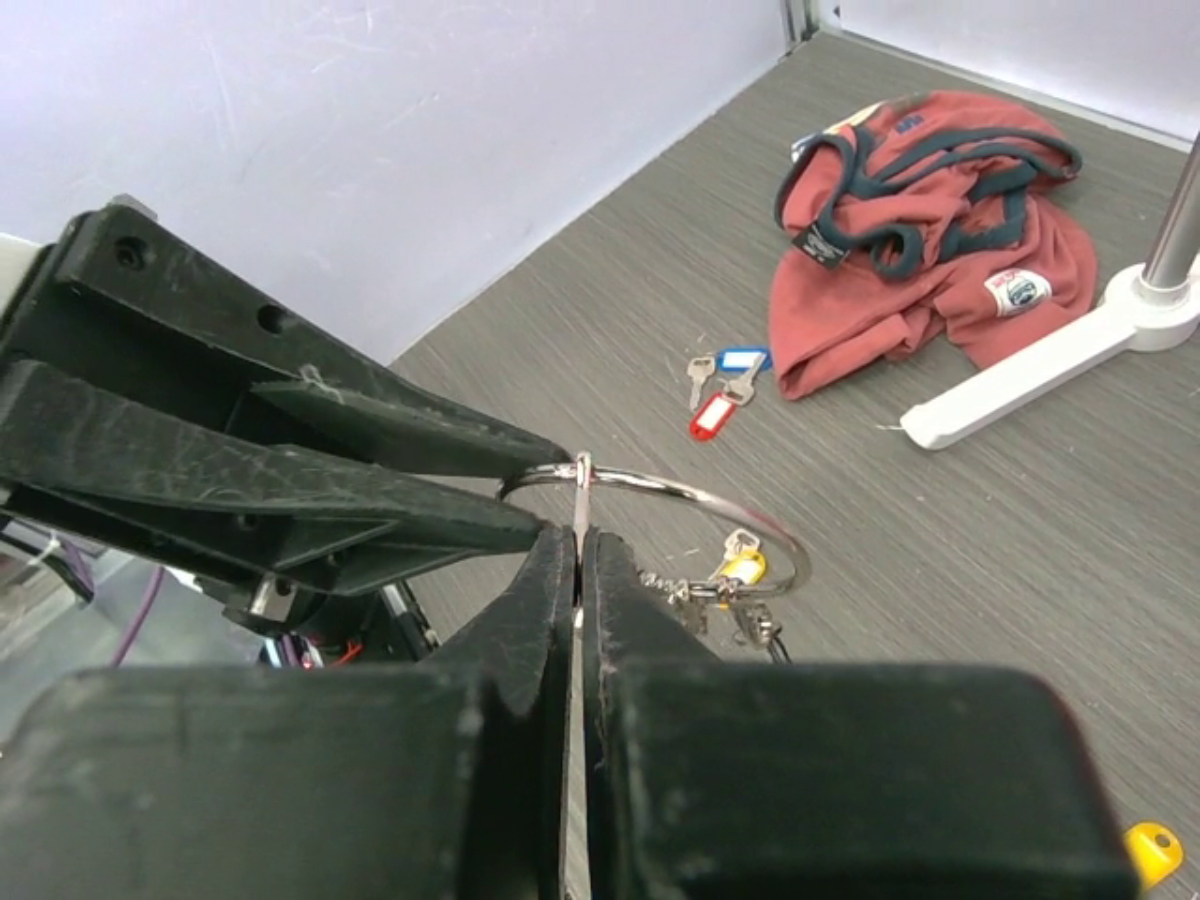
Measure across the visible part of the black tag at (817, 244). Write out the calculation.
Real size ≈ 3.7 cm
Edge pixels: (802, 232), (839, 263)
Apparent size = √((839 − 802)² + (263 − 232)²) = 48 px
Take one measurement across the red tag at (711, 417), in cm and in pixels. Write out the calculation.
Real size ≈ 4.4 cm
Edge pixels: (695, 439), (727, 397)
Apparent size = √((727 − 695)² + (439 − 397)²) = 53 px
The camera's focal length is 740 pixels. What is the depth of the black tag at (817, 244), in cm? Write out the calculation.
Depth = focal length × real size ÷ apparent size = 740 × 3.7 ÷ 48 = 57.0 cm
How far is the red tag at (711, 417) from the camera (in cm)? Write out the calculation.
Depth = focal length × real size ÷ apparent size = 740 × 4.4 ÷ 53 = 61.4 cm
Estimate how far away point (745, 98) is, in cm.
80.5
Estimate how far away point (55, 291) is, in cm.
15.8
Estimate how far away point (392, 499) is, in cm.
17.0
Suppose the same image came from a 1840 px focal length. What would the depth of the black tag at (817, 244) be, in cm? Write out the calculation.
Depth = focal length × real size ÷ apparent size = 1840 × 3.7 ÷ 48 = 141.8 cm
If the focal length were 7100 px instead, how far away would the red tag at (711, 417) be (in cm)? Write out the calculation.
Depth = focal length × real size ÷ apparent size = 7100 × 4.4 ÷ 53 = 589.4 cm
